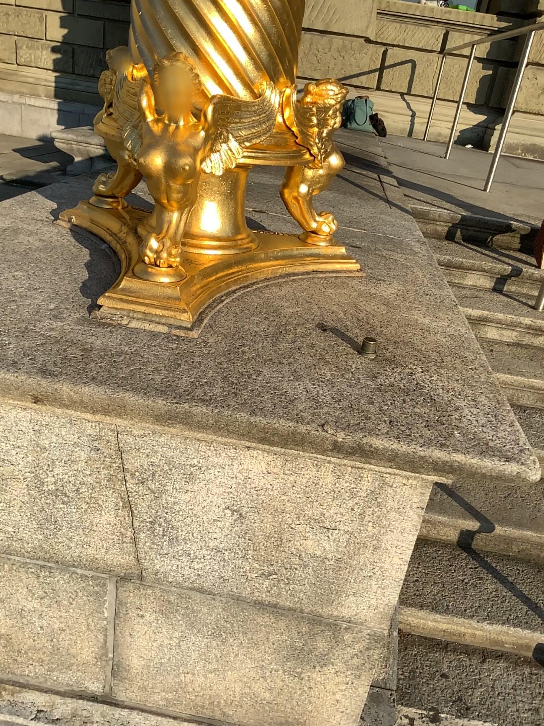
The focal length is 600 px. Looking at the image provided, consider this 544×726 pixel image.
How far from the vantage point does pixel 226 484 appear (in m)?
1.19

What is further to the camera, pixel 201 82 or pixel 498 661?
pixel 498 661

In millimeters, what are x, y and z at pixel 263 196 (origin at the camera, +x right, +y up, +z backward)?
(-30, 639, -2418)

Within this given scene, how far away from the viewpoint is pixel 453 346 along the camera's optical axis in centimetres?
134

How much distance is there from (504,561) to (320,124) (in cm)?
154

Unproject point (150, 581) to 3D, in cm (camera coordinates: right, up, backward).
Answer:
(-26, -49, -132)

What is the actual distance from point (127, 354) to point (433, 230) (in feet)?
7.50

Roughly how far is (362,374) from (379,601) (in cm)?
50

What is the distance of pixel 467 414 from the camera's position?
3.51 feet

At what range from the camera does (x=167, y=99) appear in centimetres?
118

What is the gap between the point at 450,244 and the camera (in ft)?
10.0

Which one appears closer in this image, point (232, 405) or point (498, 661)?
point (232, 405)

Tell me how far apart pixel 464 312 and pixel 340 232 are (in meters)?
0.85

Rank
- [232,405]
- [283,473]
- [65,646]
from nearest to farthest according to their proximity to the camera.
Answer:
1. [232,405]
2. [283,473]
3. [65,646]

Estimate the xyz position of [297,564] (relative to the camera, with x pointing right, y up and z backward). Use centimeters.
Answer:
(6, -43, -125)

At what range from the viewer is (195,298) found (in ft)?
4.19

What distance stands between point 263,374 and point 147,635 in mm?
727

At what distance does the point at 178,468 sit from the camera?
1.19m

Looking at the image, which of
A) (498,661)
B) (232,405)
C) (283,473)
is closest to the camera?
(232,405)

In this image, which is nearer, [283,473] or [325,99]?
[283,473]

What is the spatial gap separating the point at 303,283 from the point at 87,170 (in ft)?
4.11

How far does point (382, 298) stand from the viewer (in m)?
1.57

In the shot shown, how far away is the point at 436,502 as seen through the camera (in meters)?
2.06
